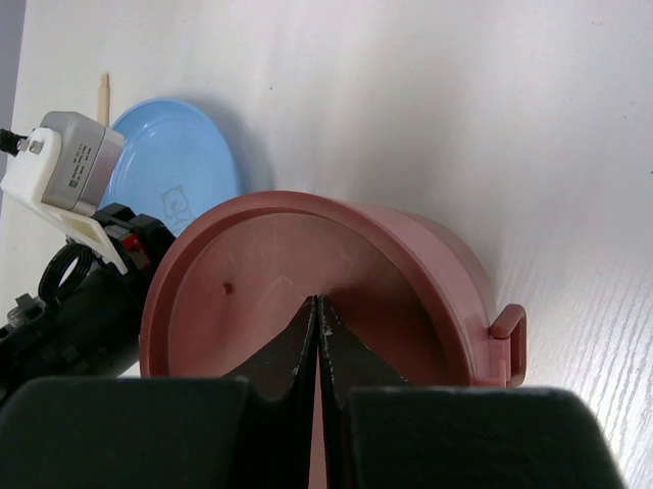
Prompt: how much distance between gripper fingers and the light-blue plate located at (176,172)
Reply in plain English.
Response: Distance from the fingertips to the light-blue plate: 29.0 cm.

